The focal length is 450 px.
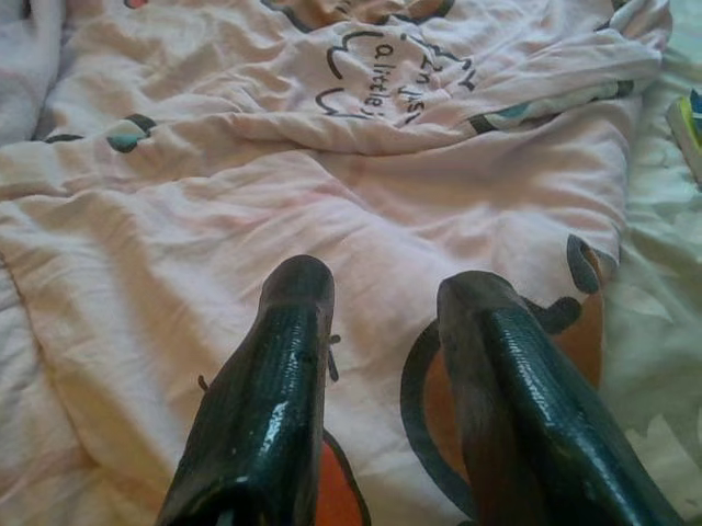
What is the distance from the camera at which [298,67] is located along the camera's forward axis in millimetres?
354

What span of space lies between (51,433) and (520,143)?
0.291 meters

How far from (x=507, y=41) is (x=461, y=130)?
14.9 centimetres

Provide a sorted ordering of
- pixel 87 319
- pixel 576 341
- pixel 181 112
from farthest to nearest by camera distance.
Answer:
pixel 181 112 > pixel 87 319 > pixel 576 341

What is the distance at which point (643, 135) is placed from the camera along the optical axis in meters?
0.313

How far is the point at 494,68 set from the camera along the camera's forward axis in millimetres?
330

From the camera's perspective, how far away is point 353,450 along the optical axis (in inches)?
7.22

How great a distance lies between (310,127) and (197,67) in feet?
0.462

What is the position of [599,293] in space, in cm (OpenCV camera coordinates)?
(10.2, 1.2, 18.1)

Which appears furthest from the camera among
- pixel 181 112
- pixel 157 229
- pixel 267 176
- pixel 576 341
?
pixel 181 112

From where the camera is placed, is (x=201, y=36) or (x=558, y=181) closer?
(x=558, y=181)

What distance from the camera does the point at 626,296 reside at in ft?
0.796

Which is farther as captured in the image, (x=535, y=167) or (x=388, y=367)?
(x=535, y=167)

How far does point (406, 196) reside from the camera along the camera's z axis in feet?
0.882

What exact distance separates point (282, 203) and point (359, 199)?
0.046m

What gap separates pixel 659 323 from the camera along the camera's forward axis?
0.772ft

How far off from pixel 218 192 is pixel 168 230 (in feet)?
0.134

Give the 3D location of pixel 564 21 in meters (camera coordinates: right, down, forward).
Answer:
(0.172, -0.197, 0.355)

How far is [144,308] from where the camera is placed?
0.710ft

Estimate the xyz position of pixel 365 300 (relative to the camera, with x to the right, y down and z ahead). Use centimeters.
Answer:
(0.6, 1.8, 21.1)

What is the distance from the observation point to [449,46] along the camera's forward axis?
1.211 feet

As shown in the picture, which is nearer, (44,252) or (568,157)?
(44,252)

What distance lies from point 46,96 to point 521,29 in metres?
0.380
